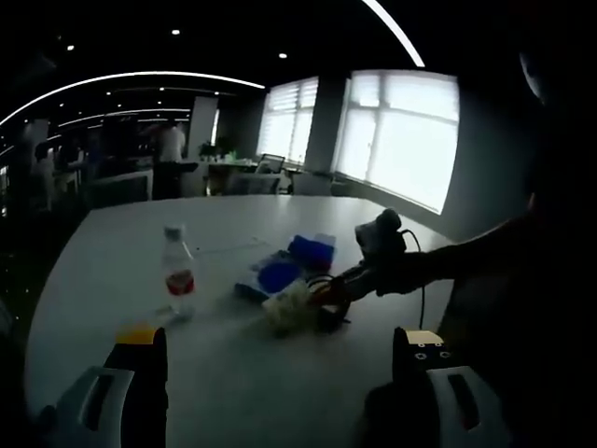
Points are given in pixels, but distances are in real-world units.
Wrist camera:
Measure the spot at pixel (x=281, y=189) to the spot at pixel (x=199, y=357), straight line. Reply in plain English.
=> About 1.32 m apart.
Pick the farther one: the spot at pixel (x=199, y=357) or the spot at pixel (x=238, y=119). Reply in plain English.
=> The spot at pixel (x=238, y=119) is the more distant one.
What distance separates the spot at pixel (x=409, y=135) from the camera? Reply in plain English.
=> About 1.88 m.
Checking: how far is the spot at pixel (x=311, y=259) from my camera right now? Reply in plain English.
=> Looks like 0.56 m.
